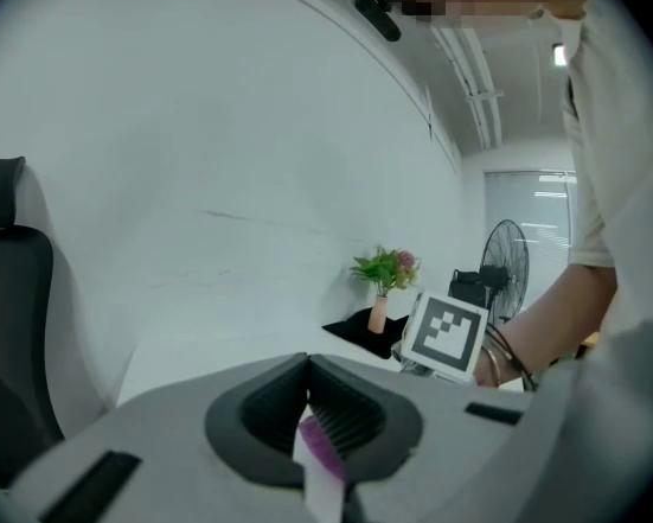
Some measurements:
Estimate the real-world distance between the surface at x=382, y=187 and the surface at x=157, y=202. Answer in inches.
31.1 inches
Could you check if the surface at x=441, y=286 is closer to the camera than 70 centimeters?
nope
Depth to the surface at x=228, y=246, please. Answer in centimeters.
38.1 centimeters
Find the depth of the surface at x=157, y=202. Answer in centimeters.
26.9 centimeters
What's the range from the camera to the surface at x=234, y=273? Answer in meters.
0.396 meters
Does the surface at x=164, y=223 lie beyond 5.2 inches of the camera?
yep
